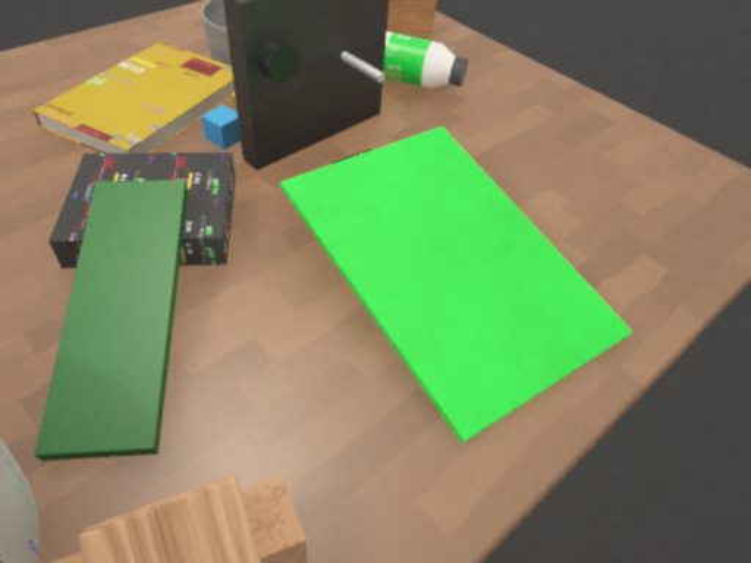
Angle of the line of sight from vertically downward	43°
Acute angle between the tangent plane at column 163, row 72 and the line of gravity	90°
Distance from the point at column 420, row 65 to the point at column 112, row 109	32 centimeters
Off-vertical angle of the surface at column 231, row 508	57°
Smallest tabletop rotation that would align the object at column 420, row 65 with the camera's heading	74°
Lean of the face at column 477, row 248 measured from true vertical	80°
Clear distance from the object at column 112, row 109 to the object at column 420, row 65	14 centimeters
